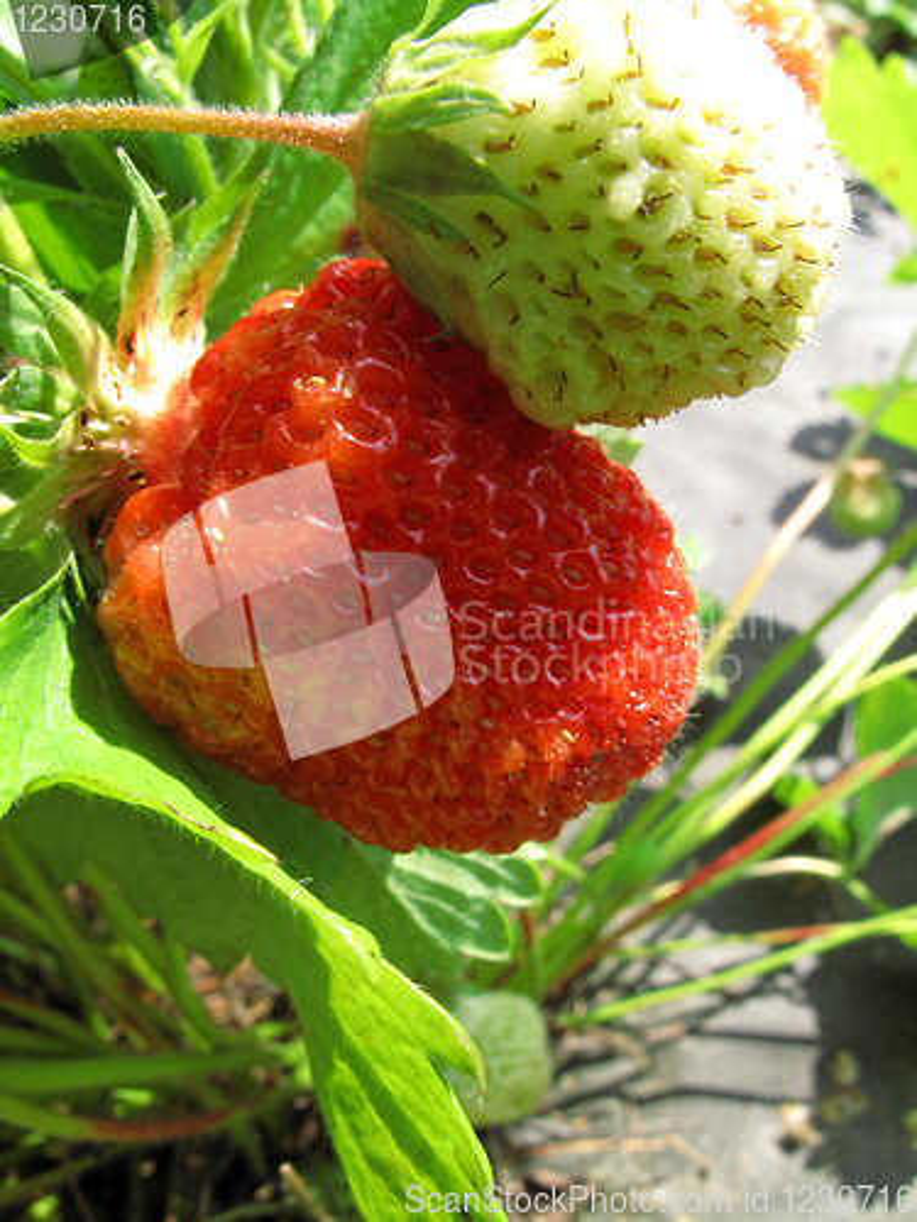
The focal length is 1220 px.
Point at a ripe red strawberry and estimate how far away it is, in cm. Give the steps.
Position in the image: (487, 543)
Edges: (209, 348), (624, 788)
Apparent span = √((624 - 209)² + (788 - 348)²) = 605 px
Real span ≈ 3.8 cm
Depth = focal length × real span / apparent span = 1220 × 3.8 / 605 = 7.7 cm
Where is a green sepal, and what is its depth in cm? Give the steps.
Position in the image: (143, 255)
Edges: (123, 150), (125, 355)
Apparent span = √((125 - 123)² + (355 - 150)²) = 205 px
Real span ≈ 1.3 cm
Depth = focal length × real span / apparent span = 1220 × 1.3 / 205 = 7.7 cm
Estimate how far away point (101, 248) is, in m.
0.10
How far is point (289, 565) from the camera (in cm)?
7.5
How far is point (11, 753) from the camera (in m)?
0.07
